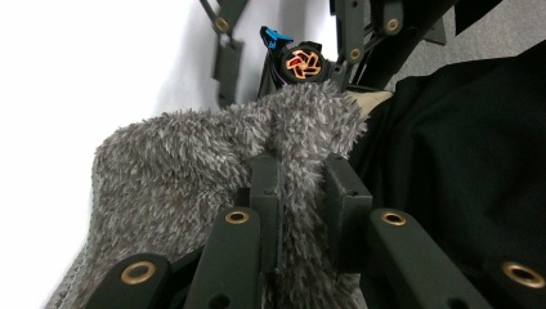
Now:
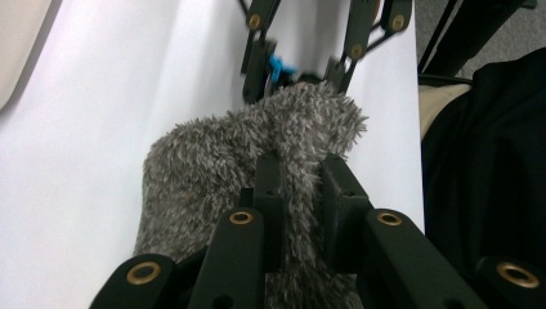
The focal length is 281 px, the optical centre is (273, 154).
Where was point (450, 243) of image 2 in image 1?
hidden
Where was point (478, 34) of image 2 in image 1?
[399, 51]
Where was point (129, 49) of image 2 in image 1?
[45, 19]
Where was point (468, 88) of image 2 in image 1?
[390, 95]
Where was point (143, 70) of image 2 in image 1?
[62, 41]
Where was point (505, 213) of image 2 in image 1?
[421, 199]
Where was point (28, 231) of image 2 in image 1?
out of view
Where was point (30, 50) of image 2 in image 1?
out of view
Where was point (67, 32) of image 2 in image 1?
out of view
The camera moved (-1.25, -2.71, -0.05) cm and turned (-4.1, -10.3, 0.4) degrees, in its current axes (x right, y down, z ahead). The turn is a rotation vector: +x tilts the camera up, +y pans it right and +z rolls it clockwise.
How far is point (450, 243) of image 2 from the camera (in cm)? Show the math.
Match in image 1: hidden, so can't triangulate
Estimated depth ≈ 25.2 cm
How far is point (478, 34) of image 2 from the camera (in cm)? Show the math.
Match in image 1: (399, 51)
Lens distortion: small
With the camera's turn undone = (399, 51) rotated by (4.1, 10.3, -0.4) degrees = (470, 14)
Shift in y = 14 - 34 = -20 px
Pixels from centre = 14 - 154 = -140 px
Depth = (focal length · move down - pixels from centre · move ahead) / shift = (281 · (-2.71) - (-140) · (-0.05)) / (-20) = (-761.51 - 7) / (-20) = -768.51 / (-20) = 38.4 cm
